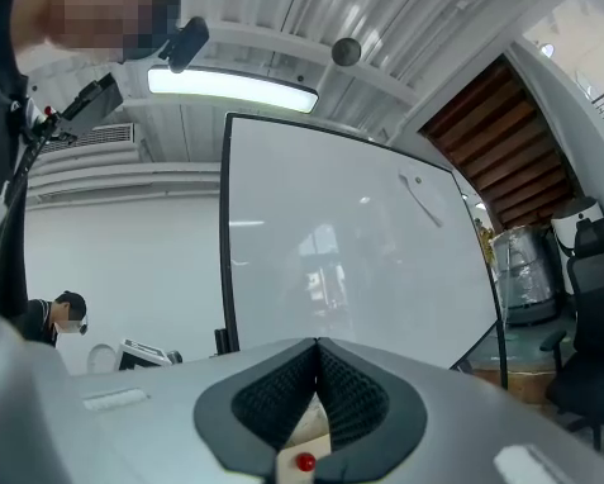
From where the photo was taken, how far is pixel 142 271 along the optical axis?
178.1cm

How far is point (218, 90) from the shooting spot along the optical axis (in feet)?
3.553

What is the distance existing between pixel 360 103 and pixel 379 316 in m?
2.054

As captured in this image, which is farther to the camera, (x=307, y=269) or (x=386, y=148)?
(x=386, y=148)

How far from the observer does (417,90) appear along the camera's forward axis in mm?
1377

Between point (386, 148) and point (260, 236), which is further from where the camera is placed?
point (386, 148)

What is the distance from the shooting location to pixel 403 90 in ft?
4.449

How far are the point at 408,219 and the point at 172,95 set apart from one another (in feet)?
5.941

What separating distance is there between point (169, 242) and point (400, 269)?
7.656 feet

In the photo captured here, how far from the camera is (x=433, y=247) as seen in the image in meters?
0.619

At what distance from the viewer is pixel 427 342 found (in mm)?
477

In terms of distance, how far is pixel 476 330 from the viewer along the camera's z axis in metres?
0.587

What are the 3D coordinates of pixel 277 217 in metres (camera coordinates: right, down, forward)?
(-0.057, -0.058, 0.445)

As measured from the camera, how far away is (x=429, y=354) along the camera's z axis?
1.533 feet

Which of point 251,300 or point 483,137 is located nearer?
point 251,300

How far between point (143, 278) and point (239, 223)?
214.2 cm

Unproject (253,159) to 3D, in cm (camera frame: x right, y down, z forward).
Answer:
(-12.8, -21.8, 47.7)

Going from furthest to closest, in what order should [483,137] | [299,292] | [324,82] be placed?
[483,137] > [324,82] > [299,292]

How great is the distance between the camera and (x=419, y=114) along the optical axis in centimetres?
147.0

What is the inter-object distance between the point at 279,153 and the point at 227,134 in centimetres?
15.4

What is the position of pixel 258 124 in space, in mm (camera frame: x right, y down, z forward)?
(-134, -355, 527)

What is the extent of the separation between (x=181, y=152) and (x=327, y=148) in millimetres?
2179

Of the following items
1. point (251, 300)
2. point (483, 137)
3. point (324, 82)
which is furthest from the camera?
point (483, 137)
